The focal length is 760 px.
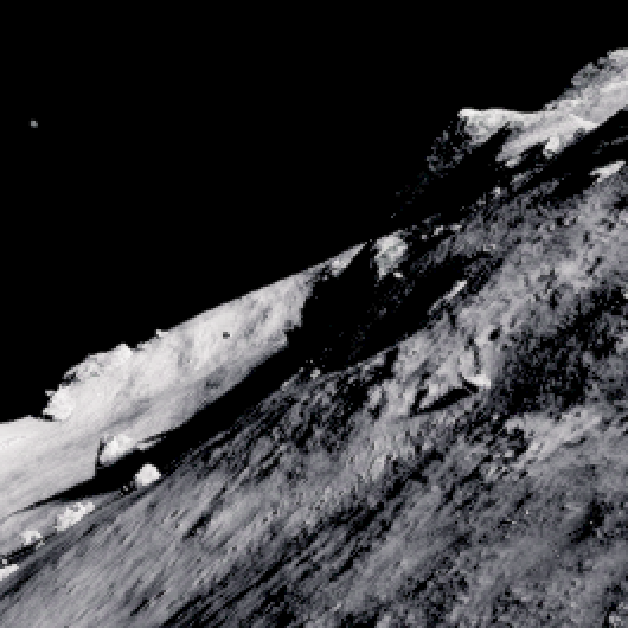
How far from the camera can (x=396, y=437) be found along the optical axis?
2172 cm

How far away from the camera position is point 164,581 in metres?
20.5

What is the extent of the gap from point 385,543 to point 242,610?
2830 millimetres

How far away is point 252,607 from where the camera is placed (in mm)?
13580

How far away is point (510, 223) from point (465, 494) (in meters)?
33.0

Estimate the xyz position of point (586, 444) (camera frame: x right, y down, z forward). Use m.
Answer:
(4.51, 2.10, 13.19)

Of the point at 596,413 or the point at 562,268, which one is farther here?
the point at 562,268

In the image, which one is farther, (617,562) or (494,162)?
(494,162)

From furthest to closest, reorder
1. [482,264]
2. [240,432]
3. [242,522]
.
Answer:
1. [482,264]
2. [240,432]
3. [242,522]

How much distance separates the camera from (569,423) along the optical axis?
1571 centimetres

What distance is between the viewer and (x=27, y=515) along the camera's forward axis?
7391cm

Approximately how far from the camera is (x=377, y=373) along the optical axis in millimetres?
28938

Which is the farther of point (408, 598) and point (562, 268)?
point (562, 268)

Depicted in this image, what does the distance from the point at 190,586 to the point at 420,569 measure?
9.36 m

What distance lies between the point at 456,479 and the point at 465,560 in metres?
5.13

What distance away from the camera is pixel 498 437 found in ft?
55.9

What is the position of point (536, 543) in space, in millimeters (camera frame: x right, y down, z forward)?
(2579, 2638, 9352)

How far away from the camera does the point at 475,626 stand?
7.99 metres

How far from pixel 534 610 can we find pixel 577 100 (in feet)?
236

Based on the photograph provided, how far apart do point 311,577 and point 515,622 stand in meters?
6.46

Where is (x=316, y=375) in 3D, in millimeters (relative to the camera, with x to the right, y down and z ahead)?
(30, 3452, 45419)

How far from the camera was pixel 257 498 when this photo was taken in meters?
23.3

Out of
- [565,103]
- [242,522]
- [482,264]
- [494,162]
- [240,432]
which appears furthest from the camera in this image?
[565,103]
